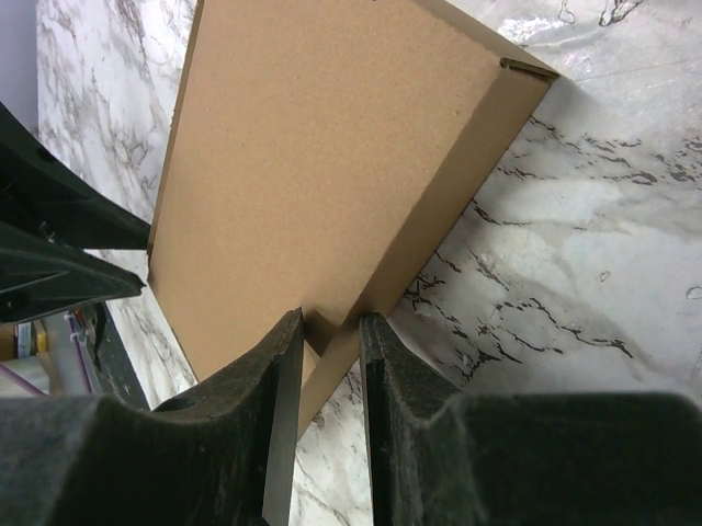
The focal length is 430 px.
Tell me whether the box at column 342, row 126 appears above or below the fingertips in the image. In the image, the box at column 342, row 126 is above the fingertips.
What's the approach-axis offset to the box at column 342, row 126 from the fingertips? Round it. I'd say 0.03 meters.
